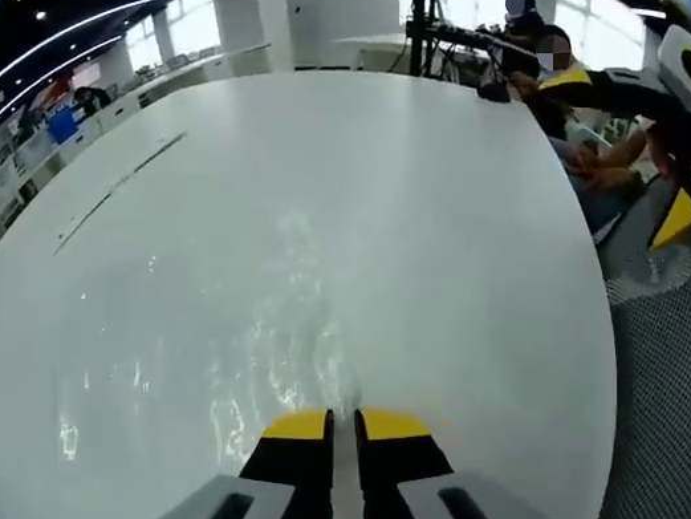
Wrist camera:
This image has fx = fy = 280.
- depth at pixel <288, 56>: 366.0 centimeters.
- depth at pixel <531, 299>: 16.3 centimeters.
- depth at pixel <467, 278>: 17.7 centimeters.
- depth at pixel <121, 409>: 11.9 centimeters.
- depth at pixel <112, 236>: 23.7 centimeters.
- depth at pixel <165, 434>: 11.3 centimeters.
